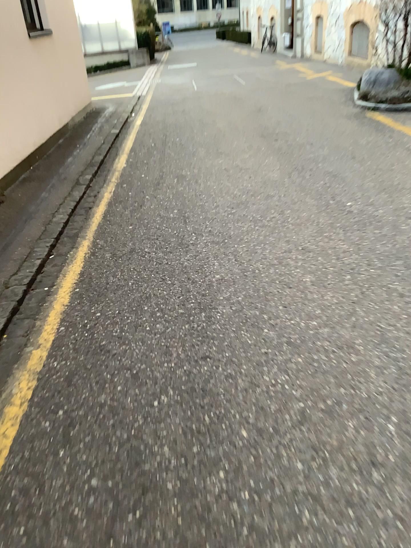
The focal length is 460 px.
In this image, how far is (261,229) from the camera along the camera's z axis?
317 centimetres

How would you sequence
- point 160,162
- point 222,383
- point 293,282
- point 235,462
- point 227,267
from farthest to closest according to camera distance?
point 160,162, point 227,267, point 293,282, point 222,383, point 235,462

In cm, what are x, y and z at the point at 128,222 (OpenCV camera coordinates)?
(-59, -35, 356)

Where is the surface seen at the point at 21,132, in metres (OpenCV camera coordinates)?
(-1.90, -1.41, 4.75)

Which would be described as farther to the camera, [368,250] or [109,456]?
[368,250]

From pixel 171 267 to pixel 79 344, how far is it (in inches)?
32.1

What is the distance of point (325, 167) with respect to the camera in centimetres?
428

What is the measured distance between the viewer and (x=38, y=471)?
1.56 metres

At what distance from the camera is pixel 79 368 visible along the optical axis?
6.64ft

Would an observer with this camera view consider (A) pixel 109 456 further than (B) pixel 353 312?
No

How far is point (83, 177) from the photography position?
4.72 metres

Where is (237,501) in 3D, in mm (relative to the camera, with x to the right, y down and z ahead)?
(100, 706, 1384)

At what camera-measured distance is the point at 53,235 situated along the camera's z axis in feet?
11.2

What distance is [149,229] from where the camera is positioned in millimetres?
3395

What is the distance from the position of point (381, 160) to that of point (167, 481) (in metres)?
3.78

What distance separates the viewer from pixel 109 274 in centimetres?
281

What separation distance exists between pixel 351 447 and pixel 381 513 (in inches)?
9.2

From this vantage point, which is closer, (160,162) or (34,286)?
(34,286)

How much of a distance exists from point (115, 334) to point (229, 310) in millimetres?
574

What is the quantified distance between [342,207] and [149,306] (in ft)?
5.73

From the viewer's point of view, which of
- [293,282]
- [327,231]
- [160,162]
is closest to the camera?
[293,282]

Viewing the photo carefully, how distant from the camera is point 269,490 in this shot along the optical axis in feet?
4.61

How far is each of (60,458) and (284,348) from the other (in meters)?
0.99
